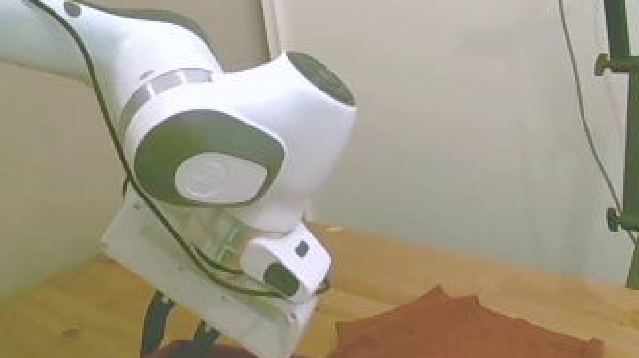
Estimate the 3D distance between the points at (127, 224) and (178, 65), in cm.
18.3
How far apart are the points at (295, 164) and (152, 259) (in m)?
0.180
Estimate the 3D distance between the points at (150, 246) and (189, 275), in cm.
4.3
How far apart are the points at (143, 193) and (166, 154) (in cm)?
15.5
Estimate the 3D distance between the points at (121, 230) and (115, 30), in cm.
18.8
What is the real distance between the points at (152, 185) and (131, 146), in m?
0.031
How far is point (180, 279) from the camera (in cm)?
67.2
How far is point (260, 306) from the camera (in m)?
0.659
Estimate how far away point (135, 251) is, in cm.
67.8
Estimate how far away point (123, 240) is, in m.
0.678
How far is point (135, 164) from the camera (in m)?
0.537
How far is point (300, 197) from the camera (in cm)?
61.5
